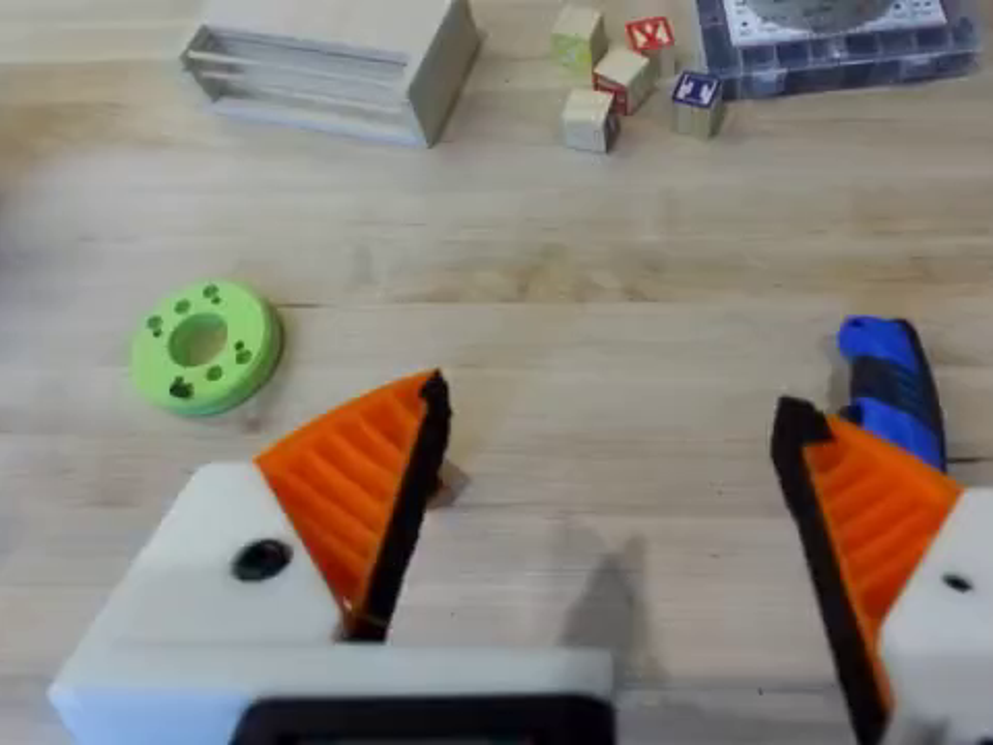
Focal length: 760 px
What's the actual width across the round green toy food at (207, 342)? 8.7 centimeters
